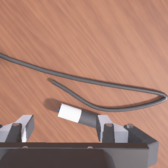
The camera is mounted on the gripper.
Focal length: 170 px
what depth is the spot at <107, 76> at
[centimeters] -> 23.6 cm
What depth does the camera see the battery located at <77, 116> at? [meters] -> 0.228 m
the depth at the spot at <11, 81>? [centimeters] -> 23.2 cm
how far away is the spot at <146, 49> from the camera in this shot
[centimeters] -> 23.0 cm
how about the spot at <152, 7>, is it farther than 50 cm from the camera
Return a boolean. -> false
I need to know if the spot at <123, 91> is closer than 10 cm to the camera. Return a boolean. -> false
